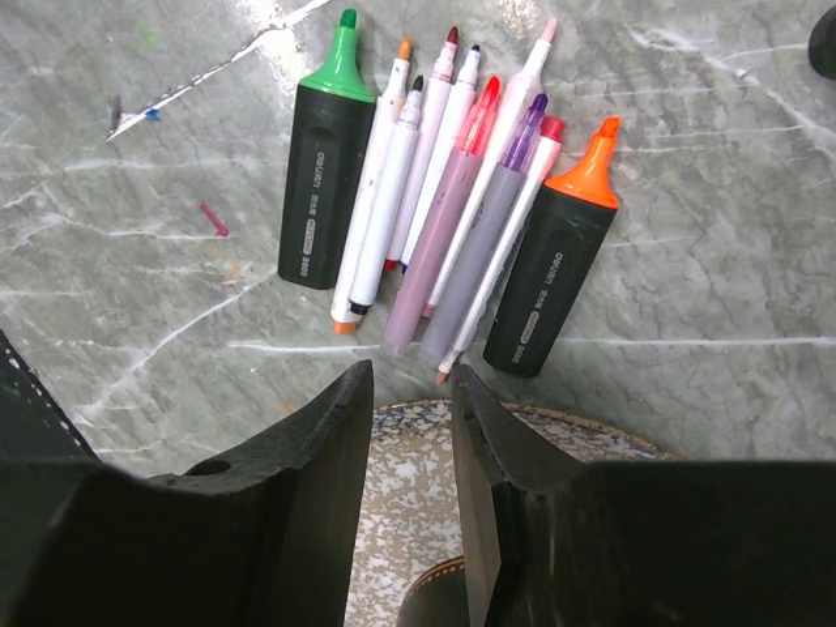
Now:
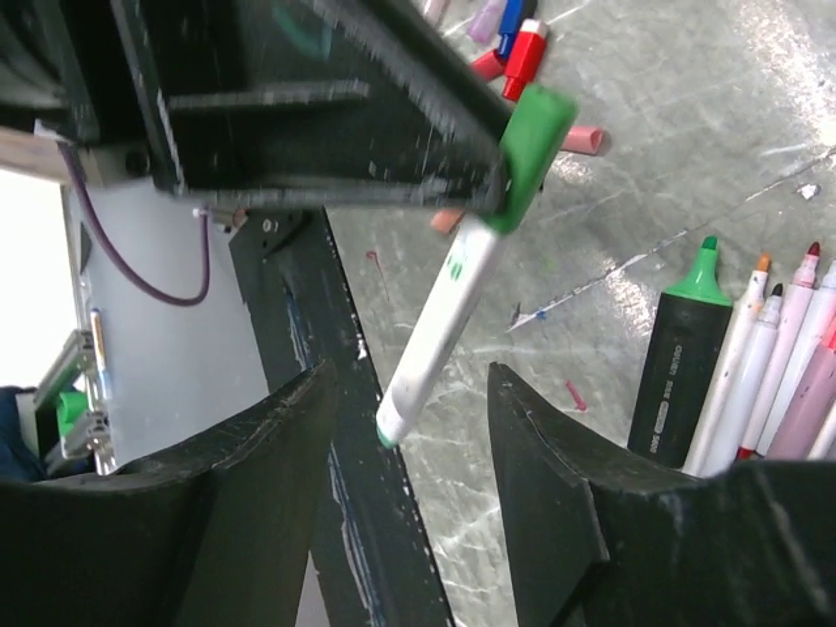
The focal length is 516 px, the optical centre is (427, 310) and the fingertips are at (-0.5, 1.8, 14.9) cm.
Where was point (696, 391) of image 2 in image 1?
[342, 204]
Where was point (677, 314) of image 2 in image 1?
[316, 112]
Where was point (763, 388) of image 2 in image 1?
[406, 196]
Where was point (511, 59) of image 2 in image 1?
out of view
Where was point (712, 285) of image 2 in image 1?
[354, 76]
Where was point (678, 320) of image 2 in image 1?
[318, 121]
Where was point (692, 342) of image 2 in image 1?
[335, 148]
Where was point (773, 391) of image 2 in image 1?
[415, 199]
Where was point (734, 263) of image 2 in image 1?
[377, 48]
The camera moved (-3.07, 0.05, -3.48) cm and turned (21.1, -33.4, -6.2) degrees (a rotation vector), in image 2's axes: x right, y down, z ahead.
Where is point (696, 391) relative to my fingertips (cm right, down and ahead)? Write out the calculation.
Same point in image 1: (342, 204)
Lens distortion: small, but the point shifts too little to triangulate reliably
Estimated depth ≈ 21.0 cm
Right of the camera ≈ 11.1 cm
Down from the camera ≈ 3.3 cm
From the fingertips = (right, down, depth) - fingertips = (11.1, 3.3, 21.0) - (-0.5, 1.8, 14.9) = (11.6, 1.5, 6.1) cm
Between the fingers? no
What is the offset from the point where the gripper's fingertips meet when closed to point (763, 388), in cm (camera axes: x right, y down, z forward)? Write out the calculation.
Same point in image 1: (406, 196)
Lens distortion: small, but the point shifts too little to triangulate reliably
Estimated depth ≈ 19.2 cm
Right of the camera ≈ 12.7 cm
Down from the camera ≈ 2.9 cm
From the fingertips = (right, down, depth) - fingertips = (12.7, 2.9, 19.2) - (-0.5, 1.8, 14.9) = (13.2, 1.1, 4.3) cm
Between the fingers? no
